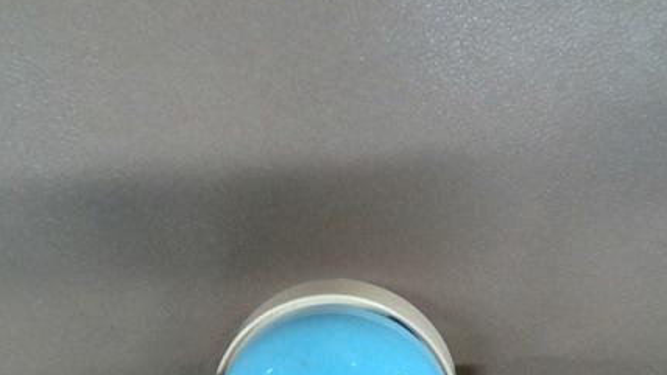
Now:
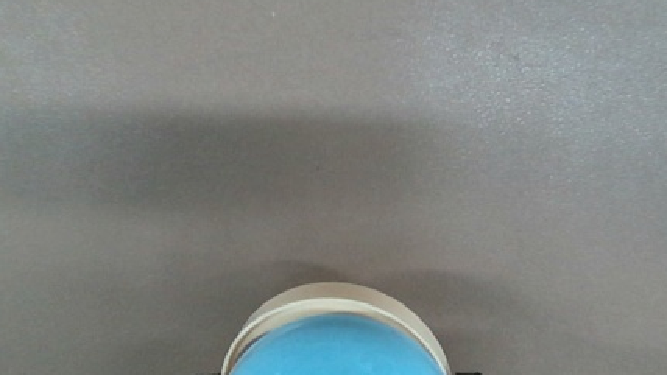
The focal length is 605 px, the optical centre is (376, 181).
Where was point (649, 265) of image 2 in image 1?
out of view
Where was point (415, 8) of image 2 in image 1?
out of view
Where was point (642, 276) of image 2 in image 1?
out of view
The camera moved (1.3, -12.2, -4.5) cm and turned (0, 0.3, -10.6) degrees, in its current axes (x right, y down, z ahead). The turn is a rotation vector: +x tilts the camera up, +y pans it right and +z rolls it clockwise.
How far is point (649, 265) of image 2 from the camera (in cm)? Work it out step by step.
Same point in image 1: out of view, so can't triangulate
Depth by eye ≈ 18.7 cm
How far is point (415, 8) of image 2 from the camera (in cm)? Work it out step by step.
Same point in image 1: out of view, so can't triangulate
Depth by eye ≈ 18.4 cm
